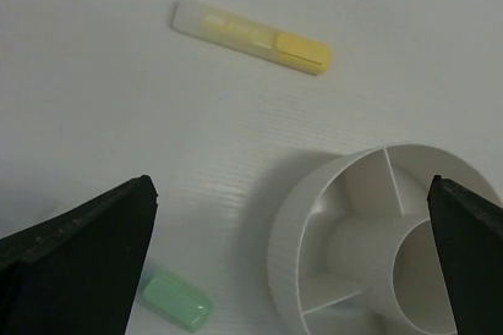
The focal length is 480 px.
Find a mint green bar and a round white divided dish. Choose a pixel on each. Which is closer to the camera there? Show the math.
Mint green bar: pixel (169, 295), depth ≈ 30.6 cm
Round white divided dish: pixel (357, 285), depth ≈ 27.3 cm
Comparison: 27.3 < 30.6
Closer to the camera: round white divided dish
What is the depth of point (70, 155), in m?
0.31
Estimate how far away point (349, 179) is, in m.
0.33
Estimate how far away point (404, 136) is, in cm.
39.0
